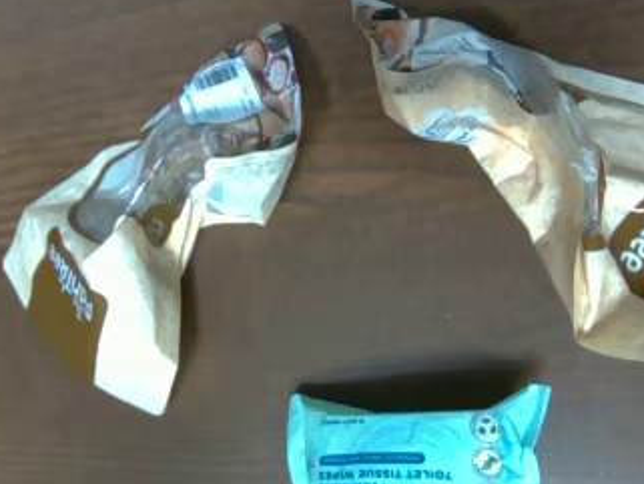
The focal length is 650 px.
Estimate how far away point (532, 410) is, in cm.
29.5
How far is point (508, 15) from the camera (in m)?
0.337
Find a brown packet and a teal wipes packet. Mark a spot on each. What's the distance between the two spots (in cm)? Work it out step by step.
Brown packet: at (105, 239), depth ≈ 33.5 cm
Teal wipes packet: at (430, 464), depth ≈ 28.4 cm
Offset across the image ≈ 18.4 cm
Depth offset = 33.5 - 28.4 = 5.1 cm
Total distance = sqrt(offset across the image^2 + depth offset^2) = sqrt(18.4^2 + 5.1^2) = 19.1 cm
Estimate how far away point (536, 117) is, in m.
0.267
